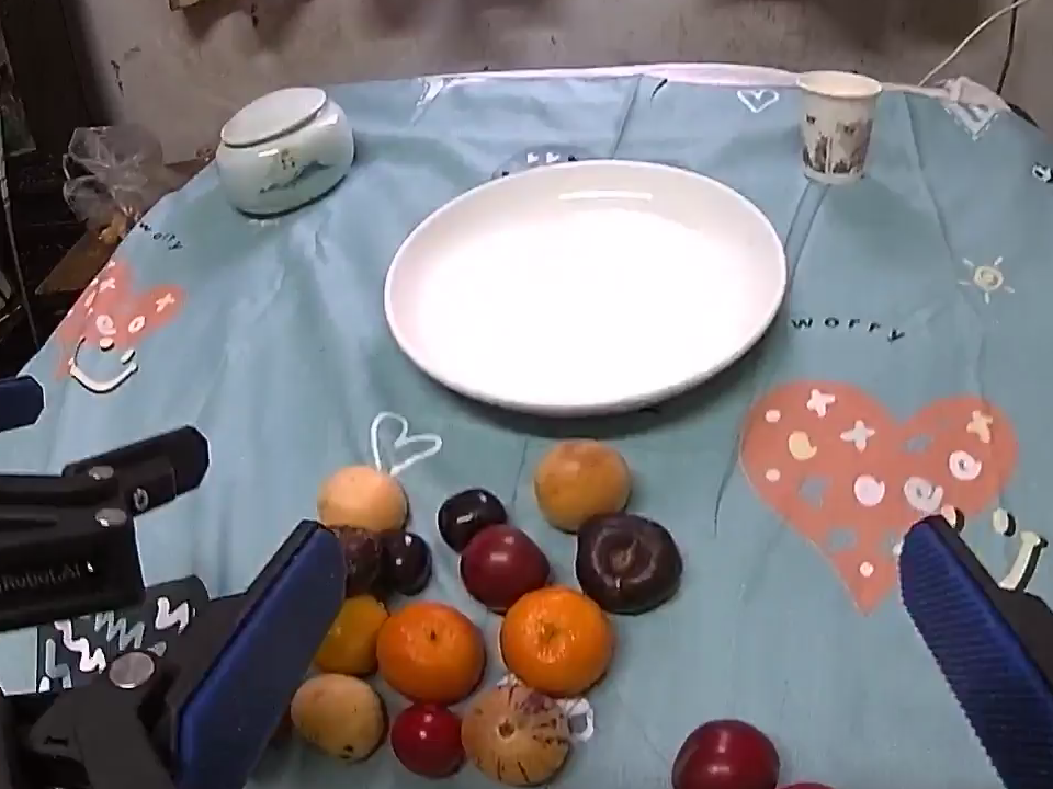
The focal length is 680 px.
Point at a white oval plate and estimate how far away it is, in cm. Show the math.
Pixel: (580, 287)
Endpoints: (385, 311), (785, 265)
Apparent size = sqrt((785 - 385)^2 + (311 - 265)^2) = 403 px
Physical size: about 24.9 cm
Depth = focal length * physical size / apparent size = 680 * 24.9 / 403 = 42.0 cm
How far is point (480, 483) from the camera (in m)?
0.338
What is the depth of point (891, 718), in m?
0.234
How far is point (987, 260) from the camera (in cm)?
43.6
